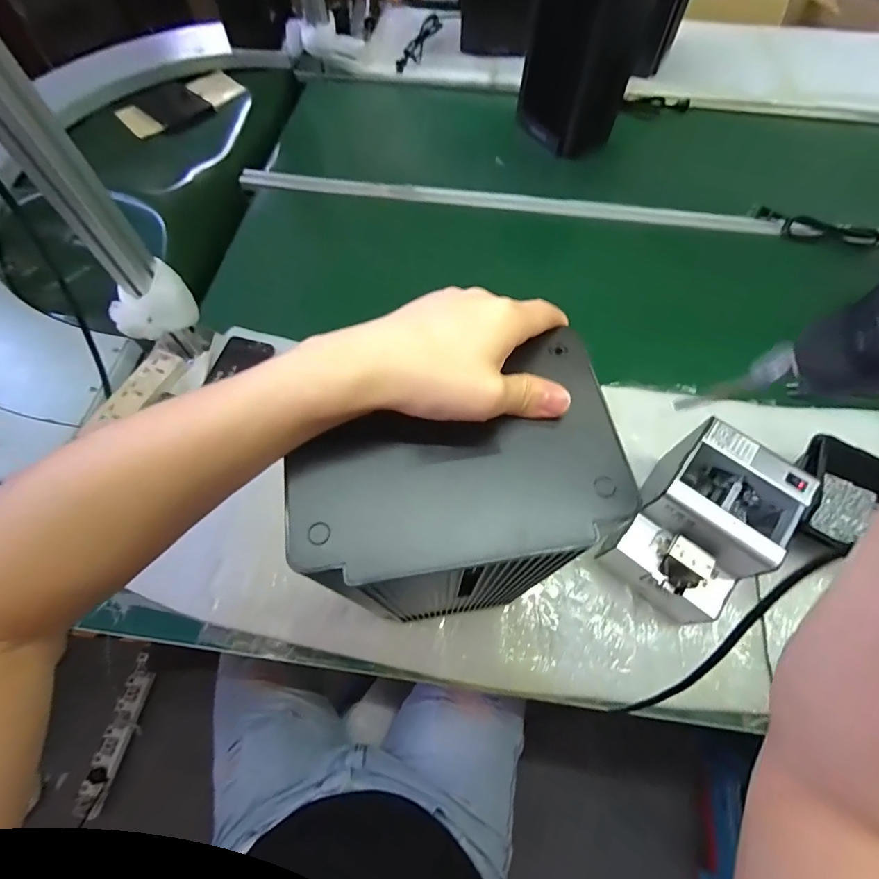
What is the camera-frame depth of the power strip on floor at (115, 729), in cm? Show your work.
Edge pixels: (149, 656), (76, 826)
Real size across the line of sight ≈ 46.7 cm
Size in pixels = √((149 - 76)² + (826 - 656)²) = 185 px
Focal length ≈ 440 px
Distance = focal length × real size / size in pixels = 440 × 46.7 / 185 = 111.1 cm
